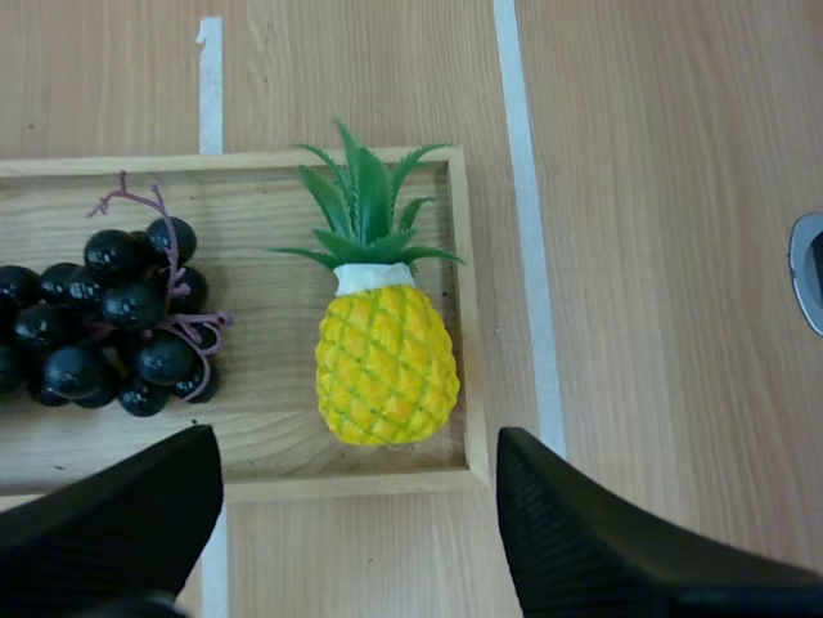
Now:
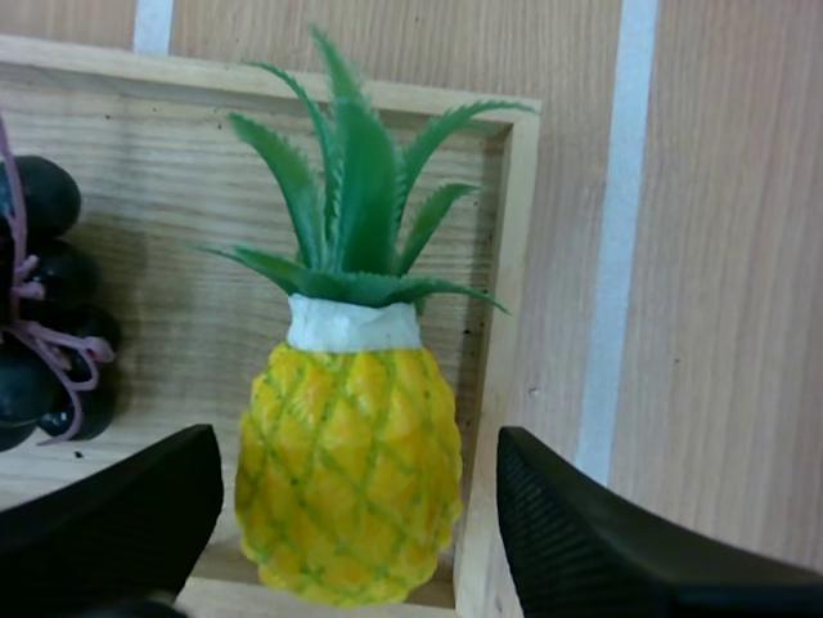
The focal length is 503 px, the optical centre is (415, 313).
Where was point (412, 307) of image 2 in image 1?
[408, 267]
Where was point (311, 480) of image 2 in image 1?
[368, 357]
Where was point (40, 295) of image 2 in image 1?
[187, 291]
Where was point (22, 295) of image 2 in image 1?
[175, 294]
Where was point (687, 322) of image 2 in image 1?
[586, 268]
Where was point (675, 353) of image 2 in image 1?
[583, 289]
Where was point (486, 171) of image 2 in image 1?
[438, 193]
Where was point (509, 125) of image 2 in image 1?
[446, 162]
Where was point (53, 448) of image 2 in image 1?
[175, 417]
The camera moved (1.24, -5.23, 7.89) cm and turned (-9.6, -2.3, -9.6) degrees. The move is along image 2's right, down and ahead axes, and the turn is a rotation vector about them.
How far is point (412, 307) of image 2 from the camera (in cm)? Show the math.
In image 1: (408, 267)
Lens distortion: small
With the camera's turn undone = (408, 267) rotated by (9.6, 2.3, 9.6) degrees = (443, 181)
Shift in y = 181 - 307 = -126 px
Pixels from centre = 181 - 313 = -132 px
Depth = (focal length * move down - pixels from centre * move ahead) / shift = (503 * (-5.23) - (-132) * 7.89) / (-126) = (-2630.69 - (-1041.48)) / (-126) = -1589.21 / (-126) = 12.6 cm
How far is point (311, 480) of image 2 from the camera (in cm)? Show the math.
In image 1: (368, 357)
Lens distortion: small
With the camera's turn undone = (368, 357) rotated by (9.6, 2.3, 9.6) degrees = (389, 266)
Shift in y = 266 - 480 = -214 px
Pixels from centre = 266 - 313 = -47 px
Depth = (focal length * move down - pixels from centre * move ahead) / shift = (503 * (-5.23) - (-47) * 7.89) / (-214) = (-2630.69 - (-370.83)) / (-214) = -2259.86 / (-214) = 10.6 cm
